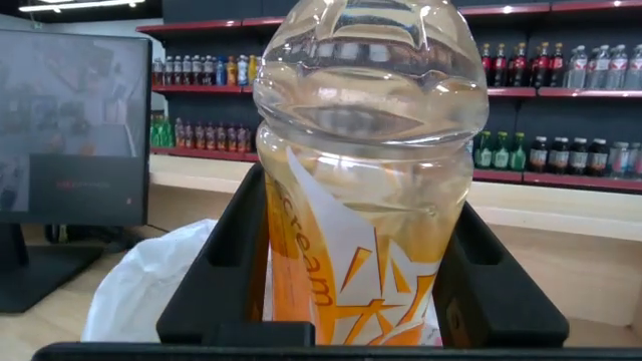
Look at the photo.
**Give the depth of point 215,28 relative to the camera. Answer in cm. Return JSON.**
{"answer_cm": 180.8}

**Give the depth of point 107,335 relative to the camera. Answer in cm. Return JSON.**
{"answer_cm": 22.3}

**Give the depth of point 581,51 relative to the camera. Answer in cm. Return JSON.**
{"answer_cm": 149.8}

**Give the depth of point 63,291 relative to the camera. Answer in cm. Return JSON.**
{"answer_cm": 47.4}

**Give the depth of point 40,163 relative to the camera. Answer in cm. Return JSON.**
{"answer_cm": 42.9}

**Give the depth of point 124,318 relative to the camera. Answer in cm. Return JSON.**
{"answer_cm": 23.7}

